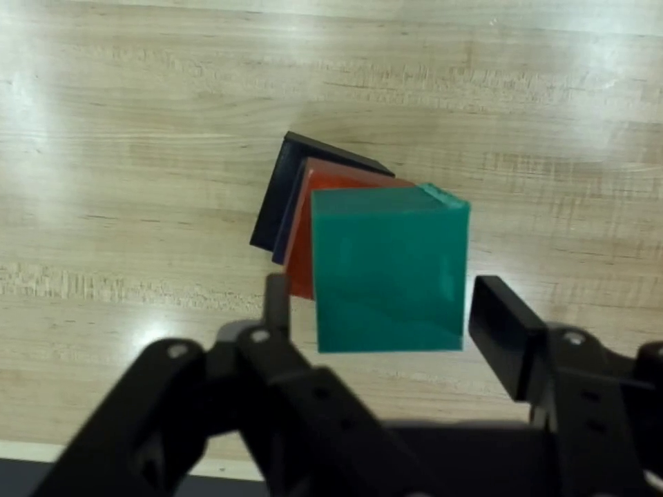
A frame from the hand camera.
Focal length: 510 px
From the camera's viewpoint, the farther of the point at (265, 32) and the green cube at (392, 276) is the point at (265, 32).
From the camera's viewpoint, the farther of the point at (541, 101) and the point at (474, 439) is the point at (541, 101).
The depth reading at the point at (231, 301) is 0.38 meters.
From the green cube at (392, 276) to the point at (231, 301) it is 0.24 meters.
